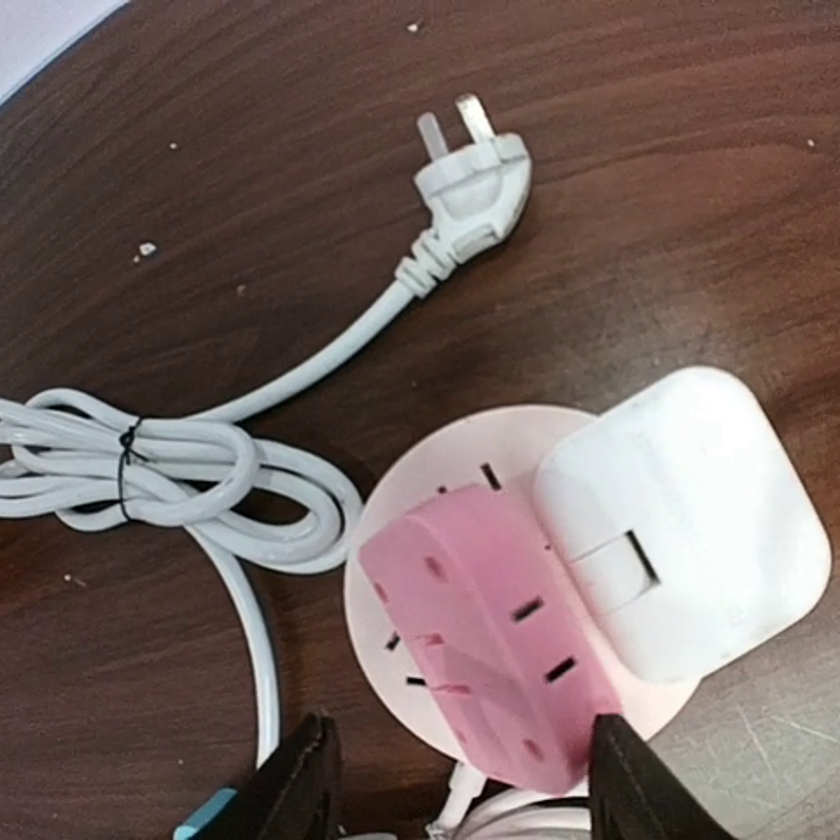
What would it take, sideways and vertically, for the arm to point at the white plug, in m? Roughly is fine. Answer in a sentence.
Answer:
Depth aside, aligning with the white plug needs a move of 0.00 meters right and 0.09 meters up.
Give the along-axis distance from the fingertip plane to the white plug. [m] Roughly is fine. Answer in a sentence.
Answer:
To be level with the white plug, the gripper must still advance 0.11 meters.
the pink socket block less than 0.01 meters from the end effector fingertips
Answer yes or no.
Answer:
no
